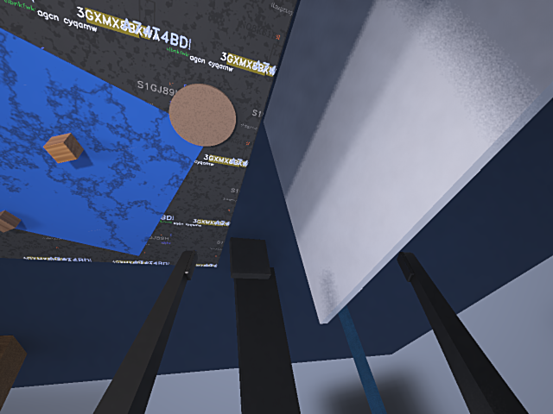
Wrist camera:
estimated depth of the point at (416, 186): 16.5 inches
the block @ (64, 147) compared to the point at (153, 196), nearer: the block @ (64, 147)
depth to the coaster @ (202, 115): 14.8 inches
